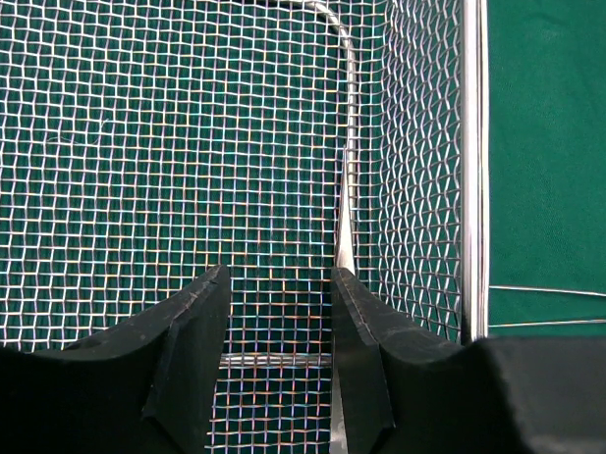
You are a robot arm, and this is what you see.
How far back from the lens is the spot at pixel 89,368? A rough figure will do.
50mm or so.

How far back from the lens is the spot at pixel 346,190? A rough figure will do.
165mm or so.

How far back from the lens is the spot at pixel 109,17? A rough figure will do.
156mm or so.

How far back from the lens is the spot at pixel 555,84? A rough figure will do.
186mm or so.

How far back from the lens is the spot at pixel 289,24? A rough figure will do.
168mm or so.

